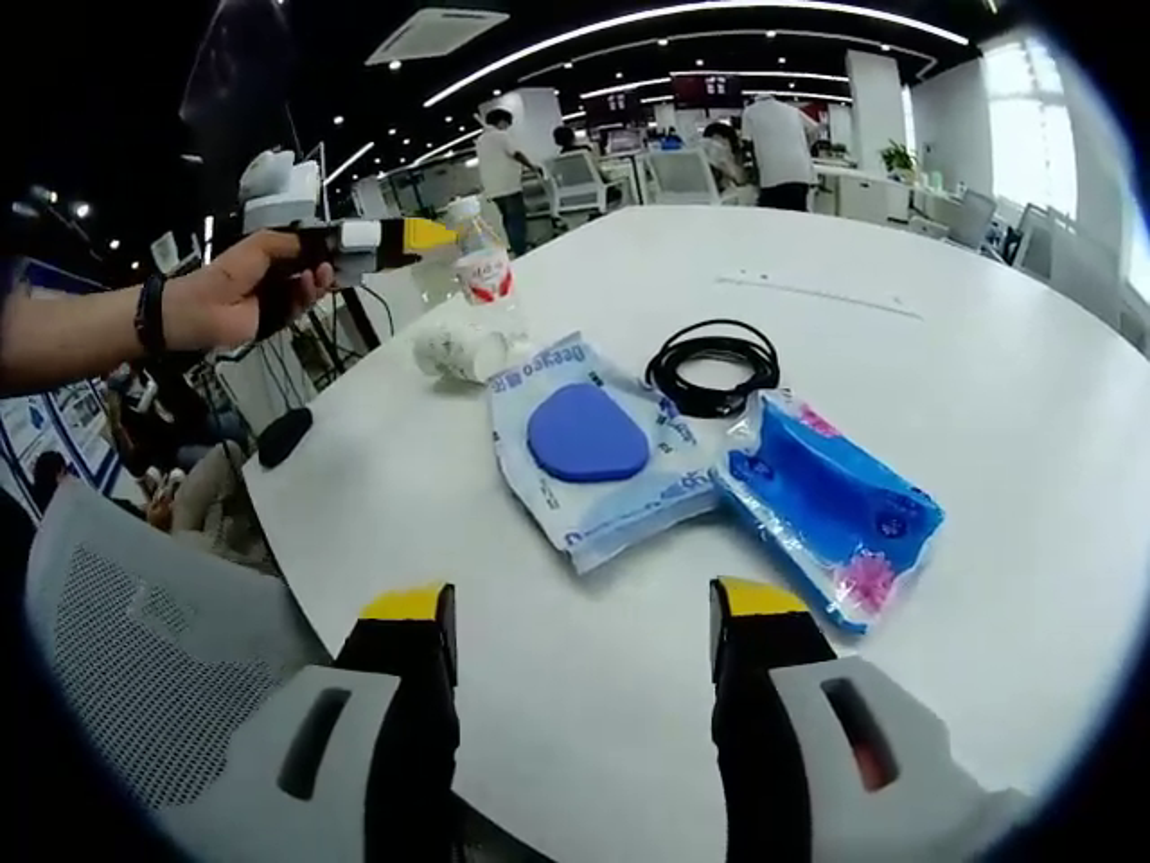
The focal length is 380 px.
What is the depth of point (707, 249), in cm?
58.0
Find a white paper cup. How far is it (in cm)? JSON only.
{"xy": [464, 351], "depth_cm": 33.8}
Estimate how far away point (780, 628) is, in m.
0.07
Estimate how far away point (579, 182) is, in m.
2.56
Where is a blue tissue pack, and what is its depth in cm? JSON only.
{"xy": [852, 529], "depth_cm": 15.4}
